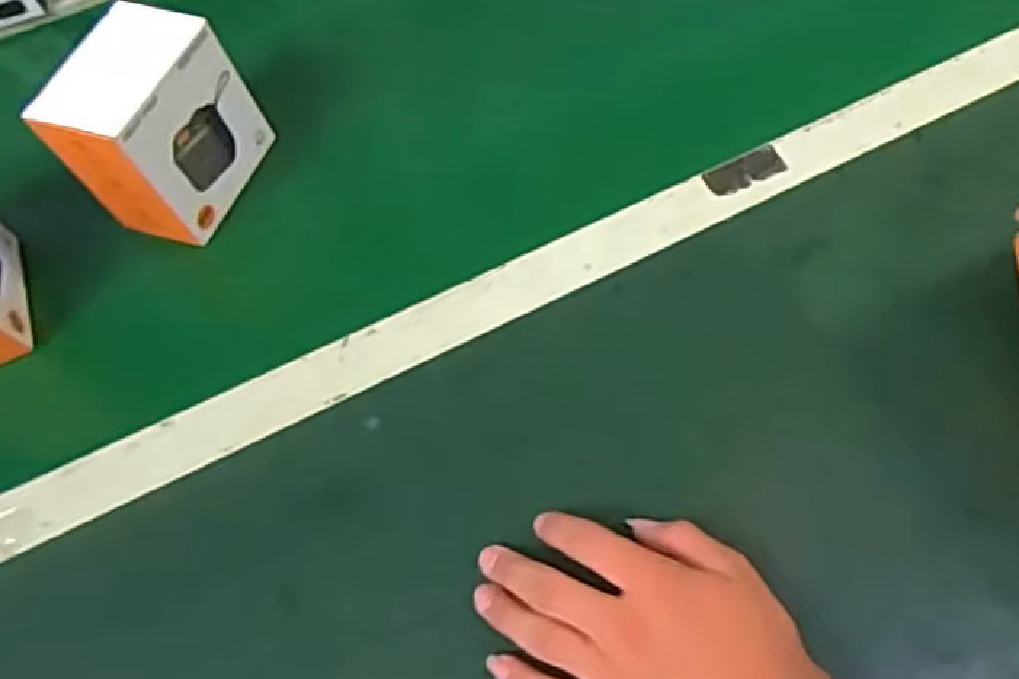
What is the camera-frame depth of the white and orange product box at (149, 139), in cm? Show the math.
Edges: (71, 51), (242, 195)
Physical size across the view: about 14.0 cm
Apparent size = sqrt((242 - 71)^2 + (195 - 51)^2) = 224 px
Focal length: about 880 px
Depth = focal length * physical size / apparent size = 880 * 14.0 / 224 = 55.0 cm
